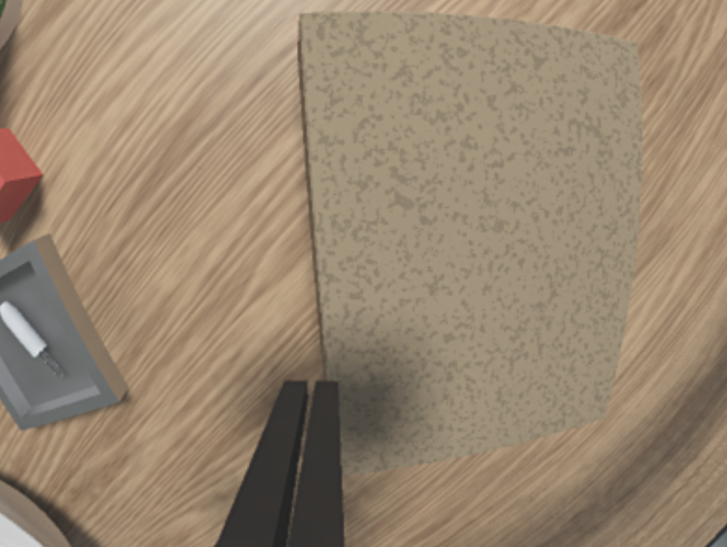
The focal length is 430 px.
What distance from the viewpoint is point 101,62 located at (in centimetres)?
15.8

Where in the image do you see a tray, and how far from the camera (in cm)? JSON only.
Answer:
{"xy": [8, 360], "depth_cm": 18.8}

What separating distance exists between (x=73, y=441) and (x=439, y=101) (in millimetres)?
276

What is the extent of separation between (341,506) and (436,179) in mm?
105

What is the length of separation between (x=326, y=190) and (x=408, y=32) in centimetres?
5.8

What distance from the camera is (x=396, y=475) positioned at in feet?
0.828

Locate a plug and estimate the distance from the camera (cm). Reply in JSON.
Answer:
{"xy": [26, 335], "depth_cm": 17.7}

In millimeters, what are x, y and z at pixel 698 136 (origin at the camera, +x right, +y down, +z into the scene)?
(230, -90, 220)

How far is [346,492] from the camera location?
0.823 ft

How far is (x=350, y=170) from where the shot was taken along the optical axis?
132 millimetres

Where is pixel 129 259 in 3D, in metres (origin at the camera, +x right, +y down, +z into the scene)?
(-0.115, -0.006, 0.188)

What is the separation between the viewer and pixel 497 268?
0.150m

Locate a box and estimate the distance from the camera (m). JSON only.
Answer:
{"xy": [467, 226], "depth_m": 0.144}

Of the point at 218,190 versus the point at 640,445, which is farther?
the point at 640,445

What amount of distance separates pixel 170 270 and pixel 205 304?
2.4 centimetres

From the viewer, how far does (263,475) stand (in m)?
0.070

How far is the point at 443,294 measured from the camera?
0.150 m

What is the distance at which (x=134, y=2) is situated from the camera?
15.2 cm
